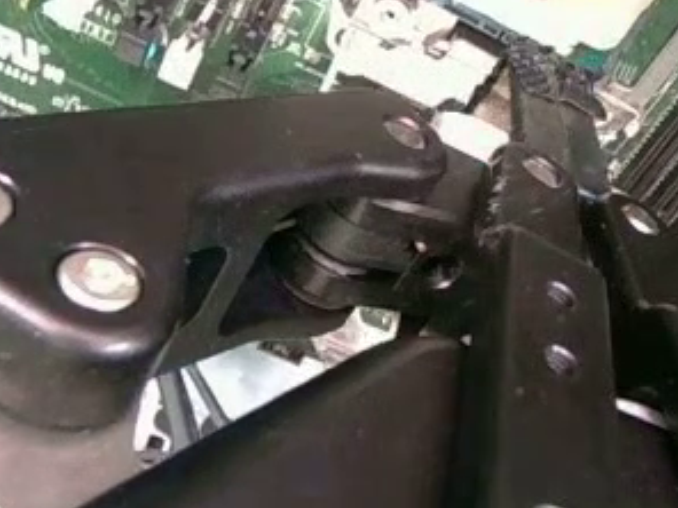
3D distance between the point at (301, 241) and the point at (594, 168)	5.2 centimeters
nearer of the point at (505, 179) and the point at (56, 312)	the point at (56, 312)
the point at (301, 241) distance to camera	11.0 centimeters
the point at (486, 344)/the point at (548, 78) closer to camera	the point at (486, 344)
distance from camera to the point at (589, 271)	9.8 centimeters
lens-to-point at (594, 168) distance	13.6 centimeters
